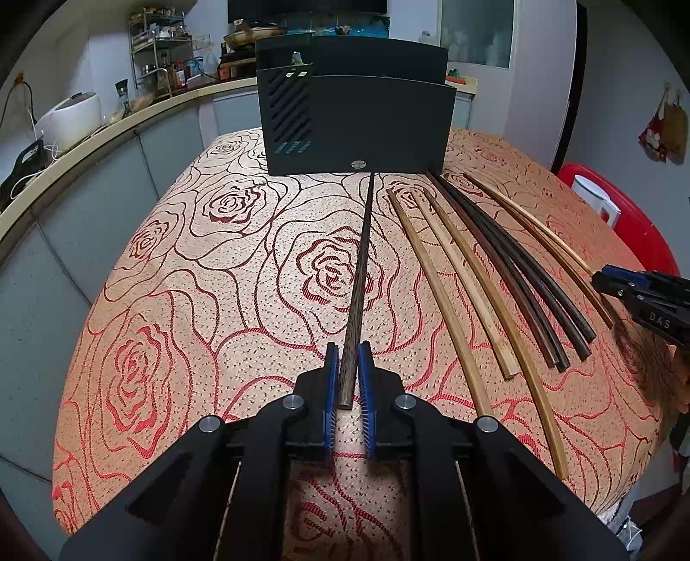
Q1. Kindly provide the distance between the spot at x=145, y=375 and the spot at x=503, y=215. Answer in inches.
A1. 13.0

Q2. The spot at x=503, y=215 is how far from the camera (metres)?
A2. 0.236

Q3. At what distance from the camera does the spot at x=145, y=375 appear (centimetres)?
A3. 11.6

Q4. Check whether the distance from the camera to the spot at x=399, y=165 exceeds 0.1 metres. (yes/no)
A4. Yes

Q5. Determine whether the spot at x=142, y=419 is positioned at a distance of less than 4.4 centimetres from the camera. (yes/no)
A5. No

